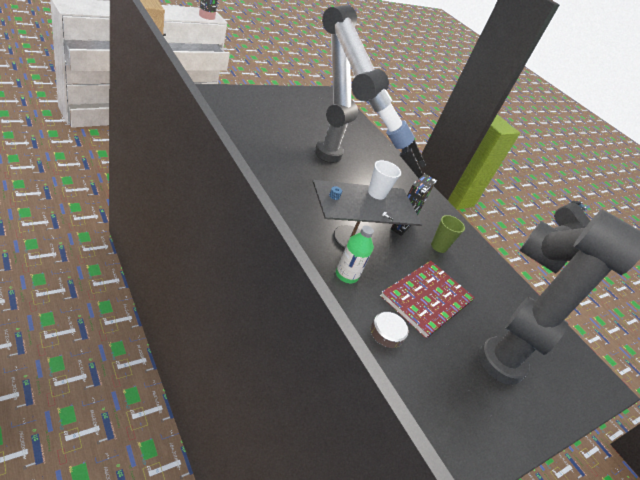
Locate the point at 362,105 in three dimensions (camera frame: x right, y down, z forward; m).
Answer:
(0.324, -1.024, 3.738)

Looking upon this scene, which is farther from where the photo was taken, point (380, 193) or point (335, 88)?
point (335, 88)

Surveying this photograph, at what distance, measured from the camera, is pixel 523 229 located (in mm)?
3077

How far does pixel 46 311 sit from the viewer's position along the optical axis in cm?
174.9

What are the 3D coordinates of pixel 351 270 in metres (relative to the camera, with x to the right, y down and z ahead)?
(0.079, 0.077, 1.237)

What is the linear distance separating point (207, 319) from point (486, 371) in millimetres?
675

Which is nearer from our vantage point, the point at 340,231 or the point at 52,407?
the point at 340,231

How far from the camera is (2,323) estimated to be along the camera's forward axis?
1.67 metres

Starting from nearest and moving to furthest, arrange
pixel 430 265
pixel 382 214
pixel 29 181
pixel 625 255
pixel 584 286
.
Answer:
pixel 625 255, pixel 584 286, pixel 382 214, pixel 430 265, pixel 29 181

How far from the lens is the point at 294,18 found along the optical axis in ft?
15.54

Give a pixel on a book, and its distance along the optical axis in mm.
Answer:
(427, 298), 1288 mm

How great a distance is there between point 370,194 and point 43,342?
1217 millimetres

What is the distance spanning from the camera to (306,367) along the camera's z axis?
0.77 m

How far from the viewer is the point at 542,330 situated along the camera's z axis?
41.92 inches

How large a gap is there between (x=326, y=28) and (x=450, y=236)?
715 millimetres

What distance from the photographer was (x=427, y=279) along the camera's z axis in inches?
52.92

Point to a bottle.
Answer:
(355,256)

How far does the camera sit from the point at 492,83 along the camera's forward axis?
2388 mm

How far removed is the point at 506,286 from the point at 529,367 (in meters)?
0.31
